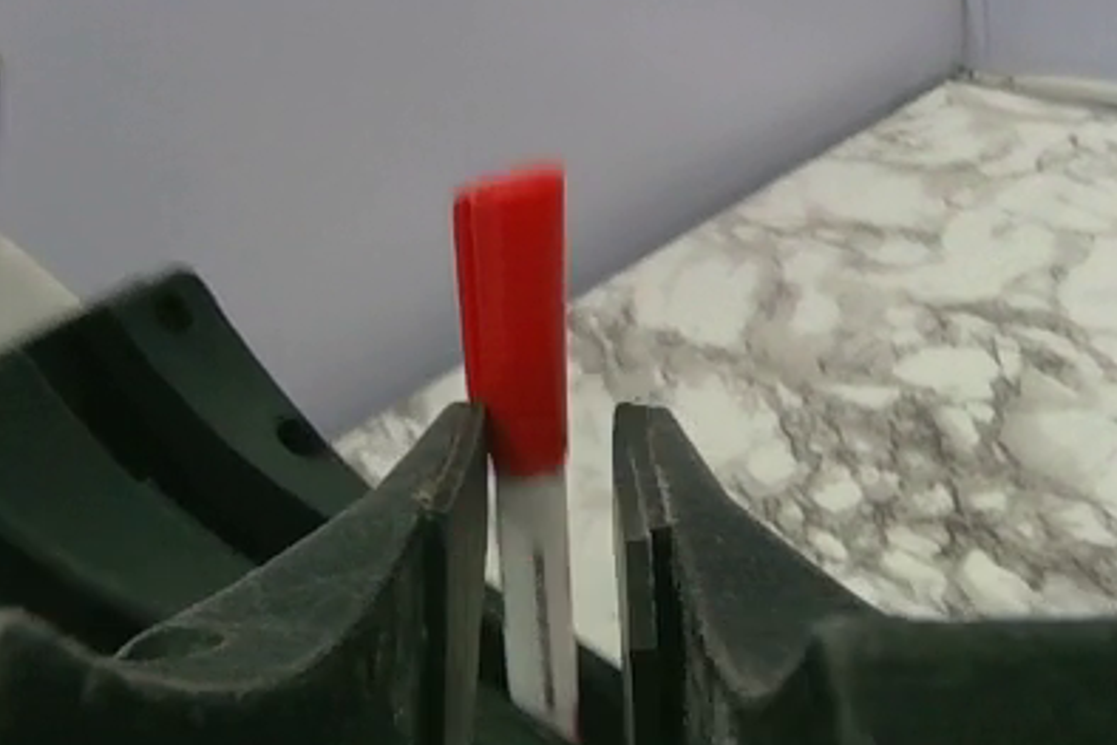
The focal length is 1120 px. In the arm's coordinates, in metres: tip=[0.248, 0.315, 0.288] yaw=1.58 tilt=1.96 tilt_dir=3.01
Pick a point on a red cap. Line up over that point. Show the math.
Red cap: pixel (508, 213)
Spot straight below the gripper: (555, 425)
Offset right in the image: about 0.005 m, ignoring height (the point only appears left of the landing spot because of the viewpoint)
Offset up in the image: about 0.001 m
Image right, in the arm's axes = (cos(yaw), sin(yaw)) = (cos(1.58), sin(1.58)) = (-0.009, 1.000)
Image up, in the arm's axes = (-sin(yaw), cos(yaw)) = (-1.000, -0.009)
Move = offset right * image right + offset up * image up = 0.005 * (-0.009, 1.000) + 0.001 * (-1.000, -0.009) = (-0.001, 0.005) m
New position = tip + move = (0.248, 0.315) + (-0.001, 0.005) = (0.247, 0.320) m
Length of the move = sqrt((-0.001)^2 + 0.005^2) = 0.005 m
Lined up already (within 0.02 m)? 0.005 < 0.02, so yes
